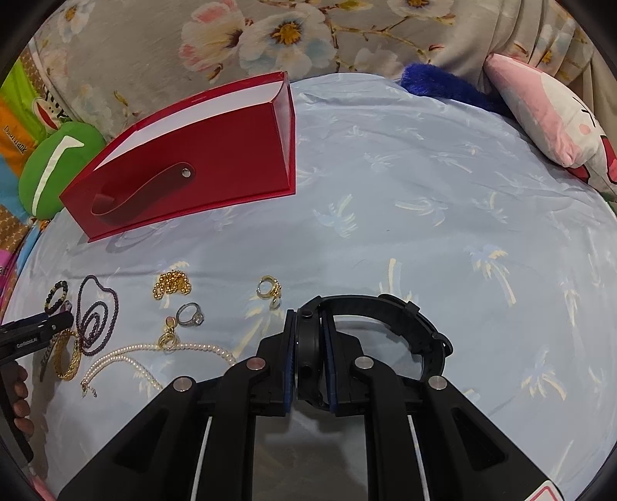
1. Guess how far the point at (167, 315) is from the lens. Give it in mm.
Roughly 155 millimeters.
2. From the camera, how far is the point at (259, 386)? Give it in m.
Roughly 0.068 meters.
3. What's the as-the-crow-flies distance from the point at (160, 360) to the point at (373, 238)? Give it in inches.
Roughly 7.2 inches.
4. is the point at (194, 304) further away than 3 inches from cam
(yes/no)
Yes.
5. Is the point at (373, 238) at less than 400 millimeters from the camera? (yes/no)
Yes.
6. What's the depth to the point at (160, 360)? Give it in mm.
Roughly 132 millimeters.
